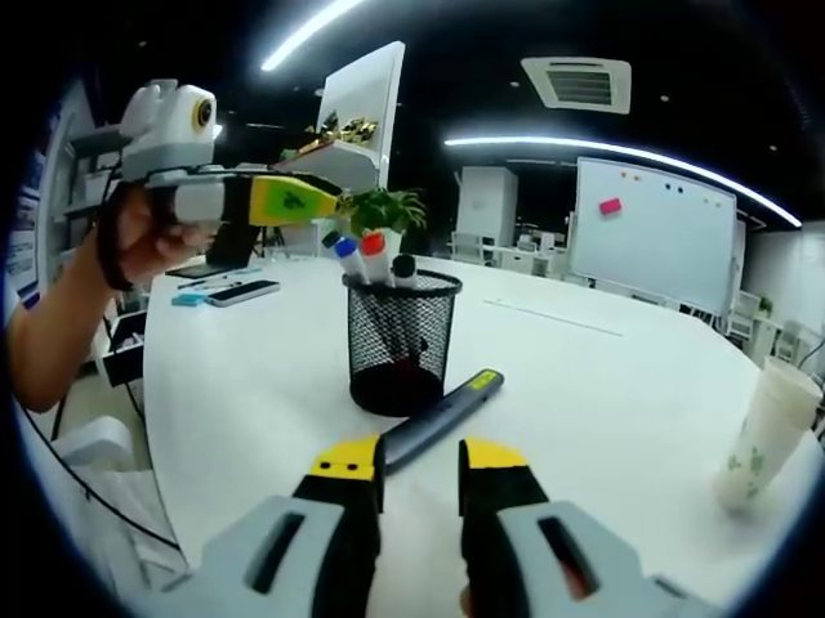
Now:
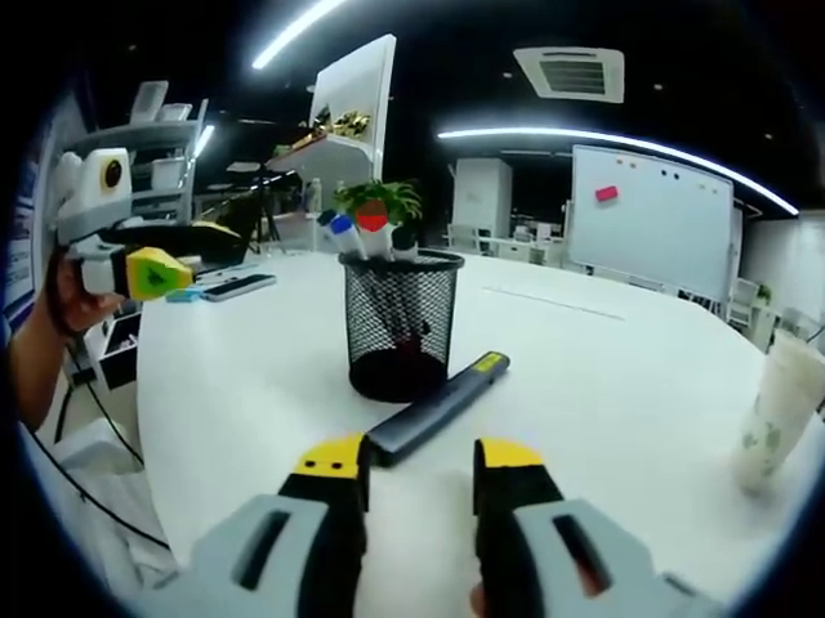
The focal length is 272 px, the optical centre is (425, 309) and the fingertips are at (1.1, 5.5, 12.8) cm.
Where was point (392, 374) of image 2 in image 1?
[390, 388]
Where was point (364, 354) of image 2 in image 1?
[364, 368]
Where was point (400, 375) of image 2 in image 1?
[398, 390]
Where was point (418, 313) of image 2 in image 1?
[416, 335]
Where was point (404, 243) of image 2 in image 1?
[404, 271]
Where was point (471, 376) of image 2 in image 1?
[465, 393]
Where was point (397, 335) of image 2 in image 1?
[396, 355]
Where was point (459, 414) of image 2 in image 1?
[453, 429]
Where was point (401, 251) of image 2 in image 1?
[402, 279]
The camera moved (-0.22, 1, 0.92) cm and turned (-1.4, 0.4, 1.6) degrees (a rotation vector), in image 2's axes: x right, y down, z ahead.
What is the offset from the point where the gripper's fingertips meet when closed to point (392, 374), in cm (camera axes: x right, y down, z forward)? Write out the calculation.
Same point in image 1: (390, 388)
Lens distortion: small
Corrected for the turn = (390, 388) rotated by (1.4, -0.4, -1.6) degrees = (390, 382)
Shift in y = 382 - 374 = 8 px, too small to triangulate
Depth by eye ≈ 17.7 cm
Right of the camera = (x - centre x) · depth / focal length = (392 - 425) · 17.7 / 272 = -2.1 cm
Down from the camera = (y - centre y) · depth / focal length = (374 - 309) · 17.7 / 272 = 4.2 cm
Offset = (right, down, depth) - fingertips = (-2.1, 4.2, 17.7) - (1.1, 5.5, 12.8) = (-3.2, -1.3, 4.9) cm
Is that point where the fingertips would close? no
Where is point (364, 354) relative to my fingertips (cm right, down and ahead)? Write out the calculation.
Same point in image 1: (364, 368)
Lens distortion: too large to triangulate
Depth by eye ≈ 17.9 cm
Right of the camera ≈ -4.1 cm
Down from the camera ≈ 3.1 cm
Offset = (right, down, depth) - fingertips = (-4.1, 3.1, 17.9) - (1.1, 5.5, 12.8) = (-5.2, -2.4, 5.1) cm
Is that point where the fingertips would close? no
